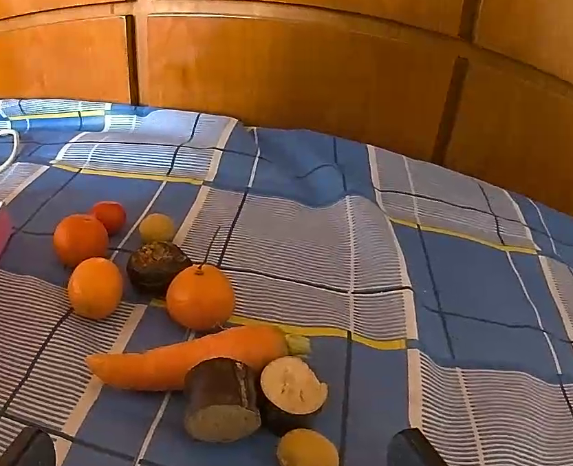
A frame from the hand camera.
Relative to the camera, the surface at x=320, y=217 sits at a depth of 14.3in.
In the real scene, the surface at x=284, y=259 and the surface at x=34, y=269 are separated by 7.2in, point to point.
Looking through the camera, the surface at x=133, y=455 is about 6.5in away.
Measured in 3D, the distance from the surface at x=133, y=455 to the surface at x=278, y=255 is 7.2in.
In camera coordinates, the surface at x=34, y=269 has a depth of 10.4in.
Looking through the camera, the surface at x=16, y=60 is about 18.4in away.
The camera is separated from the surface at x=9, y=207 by 12.6in.
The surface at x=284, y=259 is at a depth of 12.2in.
